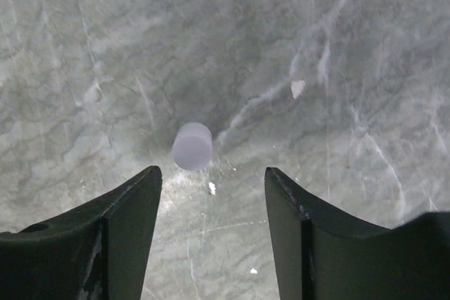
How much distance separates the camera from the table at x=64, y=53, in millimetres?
Approximately 150 millimetres.
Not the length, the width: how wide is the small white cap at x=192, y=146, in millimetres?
It measures about 20 millimetres.
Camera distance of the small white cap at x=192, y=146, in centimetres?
That's 14.9 centimetres.
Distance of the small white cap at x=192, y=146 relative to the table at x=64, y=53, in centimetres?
Approximately 8.0 centimetres.
